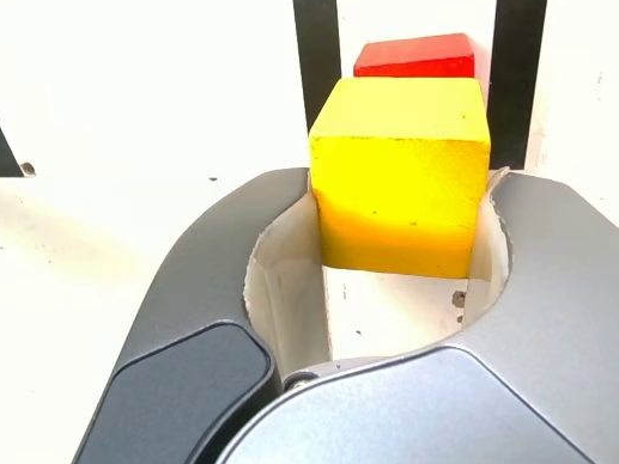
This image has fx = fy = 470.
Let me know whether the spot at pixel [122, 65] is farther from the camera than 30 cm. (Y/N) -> N.
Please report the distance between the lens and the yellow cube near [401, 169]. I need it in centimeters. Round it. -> 10
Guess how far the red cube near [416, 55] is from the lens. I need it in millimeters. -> 161
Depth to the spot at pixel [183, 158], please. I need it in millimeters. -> 240
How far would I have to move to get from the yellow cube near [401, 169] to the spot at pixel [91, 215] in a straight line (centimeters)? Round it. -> 23
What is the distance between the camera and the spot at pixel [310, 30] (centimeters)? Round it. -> 19
